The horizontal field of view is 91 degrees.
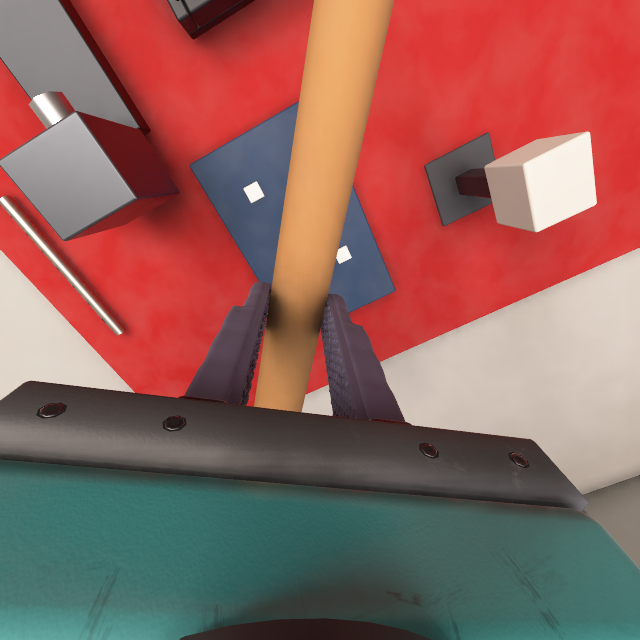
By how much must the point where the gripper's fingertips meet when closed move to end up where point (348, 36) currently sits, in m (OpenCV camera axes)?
(0.028, -0.112, -0.073)

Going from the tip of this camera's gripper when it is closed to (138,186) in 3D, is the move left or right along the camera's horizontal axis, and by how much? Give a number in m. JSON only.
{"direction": "left", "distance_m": 0.119}

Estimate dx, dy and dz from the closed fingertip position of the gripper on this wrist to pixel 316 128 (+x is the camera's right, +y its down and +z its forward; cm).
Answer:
(1.4, -8.1, -5.8)

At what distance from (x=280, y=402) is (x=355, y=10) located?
20.6cm

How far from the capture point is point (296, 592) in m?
0.044

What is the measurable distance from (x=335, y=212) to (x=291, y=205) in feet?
0.077

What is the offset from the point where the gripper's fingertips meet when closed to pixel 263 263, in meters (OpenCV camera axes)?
(-0.048, -0.054, 0.148)

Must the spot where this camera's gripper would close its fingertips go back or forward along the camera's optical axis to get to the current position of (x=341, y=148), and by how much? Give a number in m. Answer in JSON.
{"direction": "back", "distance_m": 0.054}

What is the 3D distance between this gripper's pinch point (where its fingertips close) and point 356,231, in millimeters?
174

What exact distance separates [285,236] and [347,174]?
4.5 cm

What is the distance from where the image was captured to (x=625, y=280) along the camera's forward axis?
41.1cm

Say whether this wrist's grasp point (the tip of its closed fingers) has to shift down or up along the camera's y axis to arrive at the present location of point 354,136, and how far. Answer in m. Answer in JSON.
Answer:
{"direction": "up", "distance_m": 0.080}

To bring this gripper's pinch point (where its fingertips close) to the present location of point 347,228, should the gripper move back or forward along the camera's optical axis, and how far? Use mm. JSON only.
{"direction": "forward", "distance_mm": 137}

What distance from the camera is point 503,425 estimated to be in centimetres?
50.4

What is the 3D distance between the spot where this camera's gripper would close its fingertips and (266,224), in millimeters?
165

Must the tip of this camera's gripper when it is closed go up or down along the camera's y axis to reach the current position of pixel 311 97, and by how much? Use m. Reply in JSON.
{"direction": "up", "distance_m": 0.094}

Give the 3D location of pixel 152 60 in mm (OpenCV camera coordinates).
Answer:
(-150, -232, 282)

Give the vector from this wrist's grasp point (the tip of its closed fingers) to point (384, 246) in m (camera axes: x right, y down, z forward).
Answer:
(0.090, -0.075, 0.156)

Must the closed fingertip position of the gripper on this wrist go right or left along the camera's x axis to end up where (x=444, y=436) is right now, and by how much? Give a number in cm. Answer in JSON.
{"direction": "right", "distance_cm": 4.8}

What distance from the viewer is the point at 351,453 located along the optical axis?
0.070 metres
